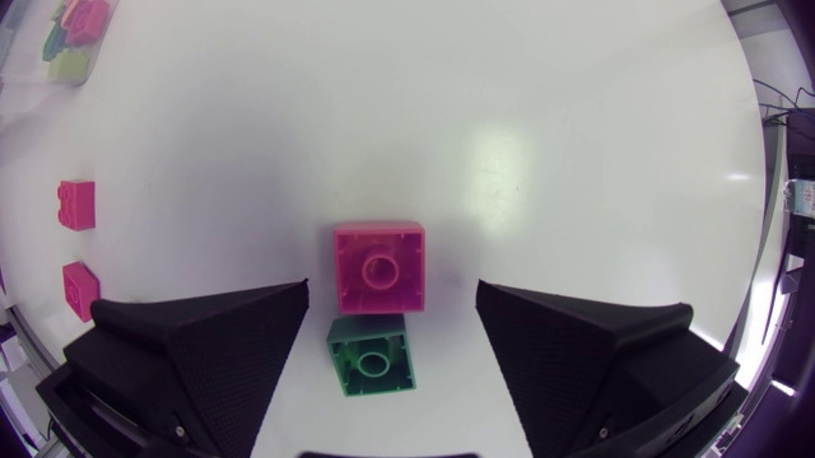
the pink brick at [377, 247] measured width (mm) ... 33
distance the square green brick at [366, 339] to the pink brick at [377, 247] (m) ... 0.04
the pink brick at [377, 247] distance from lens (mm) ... 108
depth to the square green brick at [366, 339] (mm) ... 107
